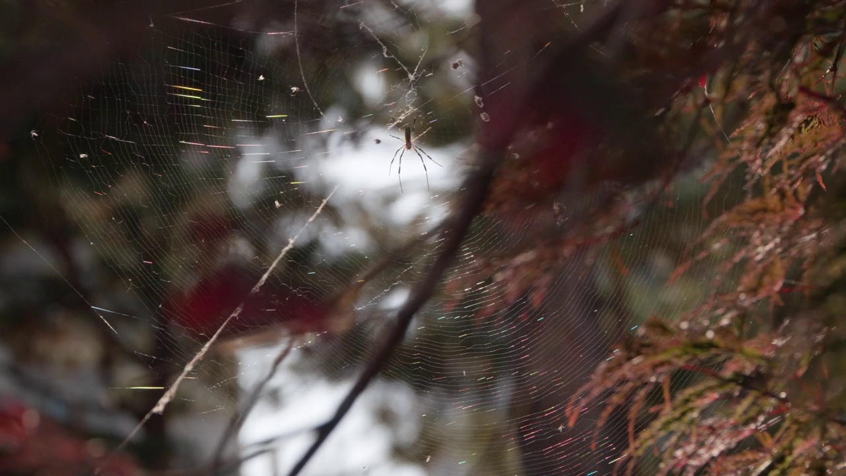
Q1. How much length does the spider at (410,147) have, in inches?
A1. 2.3 inches

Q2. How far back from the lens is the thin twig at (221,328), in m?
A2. 0.562 meters

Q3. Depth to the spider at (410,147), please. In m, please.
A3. 0.599 meters

